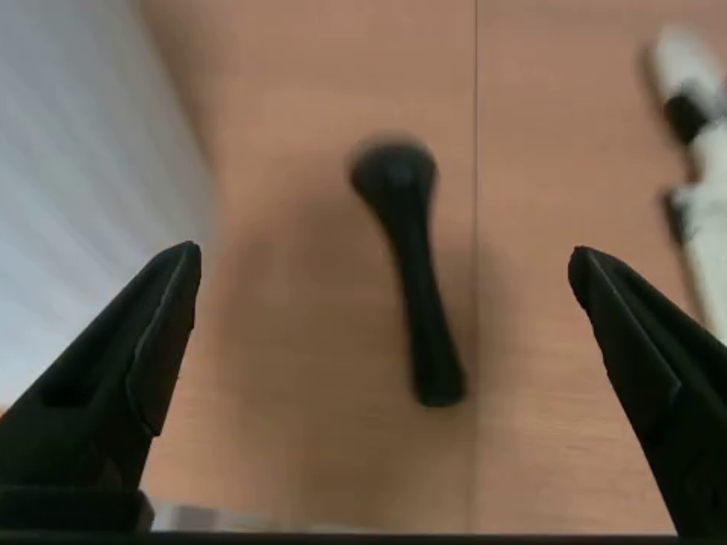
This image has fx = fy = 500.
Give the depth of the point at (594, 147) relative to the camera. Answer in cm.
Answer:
34.9 centimetres
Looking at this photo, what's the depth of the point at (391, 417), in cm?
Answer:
23.8 centimetres
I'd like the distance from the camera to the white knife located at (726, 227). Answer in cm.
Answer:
30.1 centimetres
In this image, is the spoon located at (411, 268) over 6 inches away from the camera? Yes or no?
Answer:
yes
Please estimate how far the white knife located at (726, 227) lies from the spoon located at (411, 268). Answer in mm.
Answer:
199 millimetres
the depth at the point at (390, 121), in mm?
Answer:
360 millimetres
